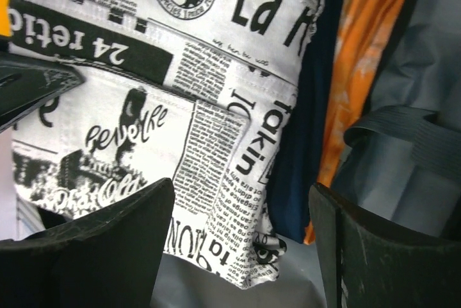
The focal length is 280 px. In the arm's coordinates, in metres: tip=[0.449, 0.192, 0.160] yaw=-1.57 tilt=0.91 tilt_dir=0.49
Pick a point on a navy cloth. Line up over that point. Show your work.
Navy cloth: at (296, 167)
Spot straight below the gripper: (274, 173)
Offset right in the image ≈ 0.008 m
Offset up in the image ≈ 0.002 m
Image right, in the arm's axes = (cos(yaw), sin(yaw)) = (cos(-1.57), sin(-1.57)) = (0.001, -1.000)
Image up, in the arm's axes = (-sin(yaw), cos(yaw)) = (1.000, 0.001)
Move = offset right × image right + offset up × image up = 0.008 × (0.001, -1.000) + 0.002 × (1.000, 0.001) = (0.002, -0.008) m
New position = tip + move = (0.449, 0.192) + (0.002, -0.008) = (0.451, 0.184) m
Length of the move = √(0.002² + (-0.008)²) = 0.008 m
Lined up before the move (within 0.02 m)? 0.008 < 0.02, so yes
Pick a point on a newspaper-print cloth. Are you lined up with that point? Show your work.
Newspaper-print cloth: at (175, 113)
Spot straight below the gripper: (274, 173)
Offset right in the image ≈ -0.068 m
Offset up in the image ≈ 0.041 m
Image right, in the arm's axes = (cos(yaw), sin(yaw)) = (cos(-1.57), sin(-1.57)) = (0.001, -1.000)
Image up, in the arm's axes = (-sin(yaw), cos(yaw)) = (1.000, 0.001)
Move = offset right × image right + offset up × image up = -0.068 × (0.001, -1.000) + 0.041 × (1.000, 0.001) = (0.041, 0.068) m
New position = tip + move = (0.449, 0.192) + (0.041, 0.068) = (0.490, 0.260) m
Length of the move = √(0.041² + 0.068²) = 0.079 m
Lined up (within 0.02 m)? 0.079 ≥ 0.02, so no
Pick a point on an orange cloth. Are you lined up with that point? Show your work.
Orange cloth: at (368, 15)
Spot straight below the gripper: (274, 173)
Offset right in the image ≈ 0.049 m
Offset up in the image ≈ 0.105 m
Image right, in the arm's axes = (cos(yaw), sin(yaw)) = (cos(-1.57), sin(-1.57)) = (0.001, -1.000)
Image up, in the arm's axes = (-sin(yaw), cos(yaw)) = (1.000, 0.001)
Move = offset right × image right + offset up × image up = 0.049 × (0.001, -1.000) + 0.105 × (1.000, 0.001) = (0.105, -0.049) m
New position = tip + move = (0.449, 0.192) + (0.105, -0.049) = (0.554, 0.143) m
Length of the move = √(0.105² + (-0.049)²) = 0.116 m
Lined up (within 0.02 m)? 0.116 ≥ 0.02, so no
